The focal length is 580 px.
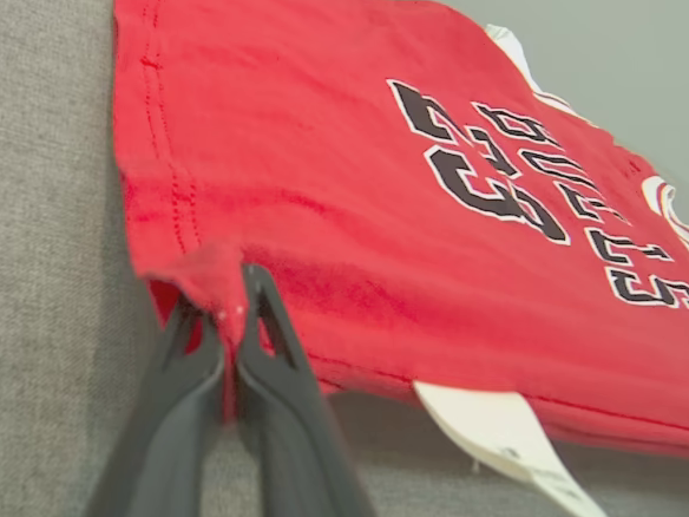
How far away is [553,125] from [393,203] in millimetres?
230

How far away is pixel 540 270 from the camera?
25.5 centimetres

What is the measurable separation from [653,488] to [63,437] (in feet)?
0.771

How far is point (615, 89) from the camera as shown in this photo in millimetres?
940

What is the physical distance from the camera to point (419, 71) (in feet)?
1.082

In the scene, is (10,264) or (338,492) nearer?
(338,492)

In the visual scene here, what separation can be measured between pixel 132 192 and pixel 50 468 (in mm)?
71

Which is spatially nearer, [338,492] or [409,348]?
[338,492]

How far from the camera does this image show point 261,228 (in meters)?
0.161

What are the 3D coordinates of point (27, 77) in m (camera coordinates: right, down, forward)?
(-0.096, -0.056, 0.159)

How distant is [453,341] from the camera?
0.183 m

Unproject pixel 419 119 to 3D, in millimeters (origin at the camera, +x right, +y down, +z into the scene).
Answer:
(34, -67, 289)

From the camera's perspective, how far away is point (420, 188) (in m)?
0.244

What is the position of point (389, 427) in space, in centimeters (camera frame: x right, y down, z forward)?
(1.3, 5.1, 18.1)

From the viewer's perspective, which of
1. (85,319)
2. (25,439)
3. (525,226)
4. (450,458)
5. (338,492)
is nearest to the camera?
(338,492)

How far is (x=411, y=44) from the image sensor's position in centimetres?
34.2

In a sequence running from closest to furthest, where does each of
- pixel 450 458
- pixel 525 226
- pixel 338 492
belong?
pixel 338 492 < pixel 450 458 < pixel 525 226

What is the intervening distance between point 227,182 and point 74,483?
0.292 ft

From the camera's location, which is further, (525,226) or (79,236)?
(525,226)

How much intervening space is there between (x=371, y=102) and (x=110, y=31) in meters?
0.119

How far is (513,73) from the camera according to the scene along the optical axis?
409 mm

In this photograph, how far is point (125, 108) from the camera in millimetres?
168

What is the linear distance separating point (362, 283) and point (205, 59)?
0.352 feet
